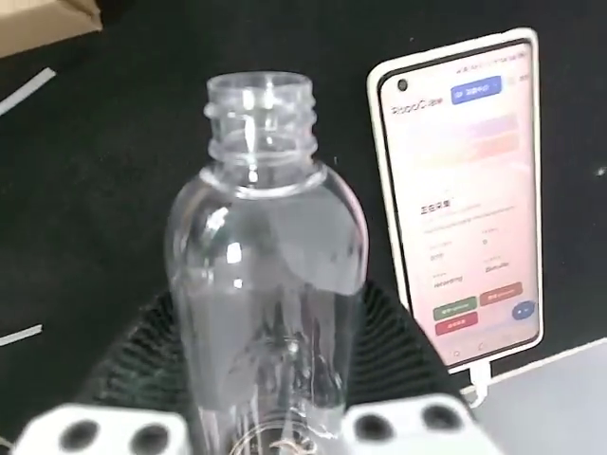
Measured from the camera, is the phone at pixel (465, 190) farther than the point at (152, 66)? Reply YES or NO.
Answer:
YES
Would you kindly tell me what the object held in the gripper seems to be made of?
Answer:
It seems to be made of clear plastic.
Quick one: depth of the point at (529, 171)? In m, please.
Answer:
0.200
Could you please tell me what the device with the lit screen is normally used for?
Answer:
It is normally used for making calls, sending messages and running apps.
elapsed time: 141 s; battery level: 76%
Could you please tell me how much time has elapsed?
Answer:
141 seconds
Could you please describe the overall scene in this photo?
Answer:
A clear, empty-looking bottle with no cap is held between the dark, ridged fingers of a gripper above a black surface. To its right lies a phone in a light-coloured case with its screen on and a white cable plugged in. Part of a brown, cardboard-like object shows in the top left corner, and there are thin white strips along the left edge.
